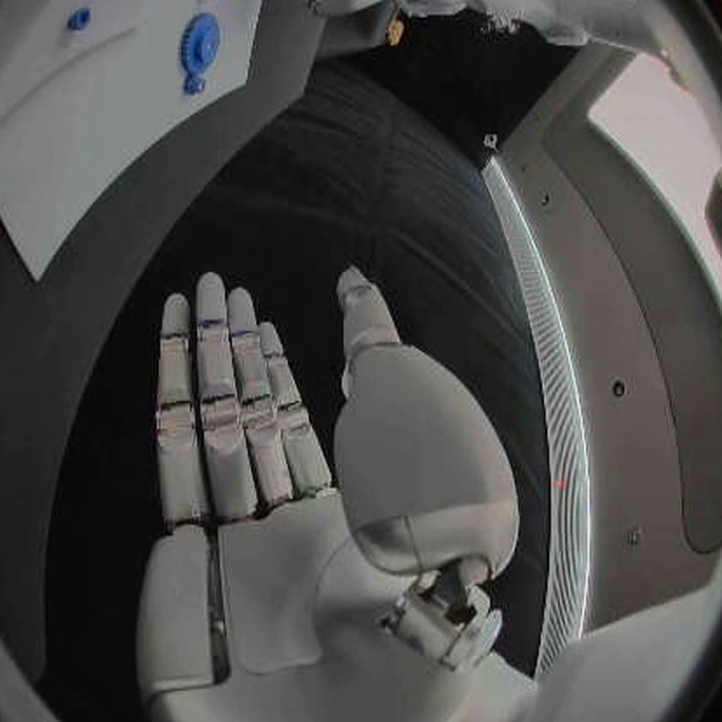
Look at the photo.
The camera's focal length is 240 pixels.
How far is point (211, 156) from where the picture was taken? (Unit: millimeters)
280 mm

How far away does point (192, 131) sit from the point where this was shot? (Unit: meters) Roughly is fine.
0.20 m

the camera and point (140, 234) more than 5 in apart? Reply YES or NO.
YES

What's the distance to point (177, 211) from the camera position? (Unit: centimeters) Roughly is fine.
25 cm

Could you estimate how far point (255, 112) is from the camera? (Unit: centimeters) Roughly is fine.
35 cm

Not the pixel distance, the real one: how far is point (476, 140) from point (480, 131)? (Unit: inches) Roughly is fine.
4 in

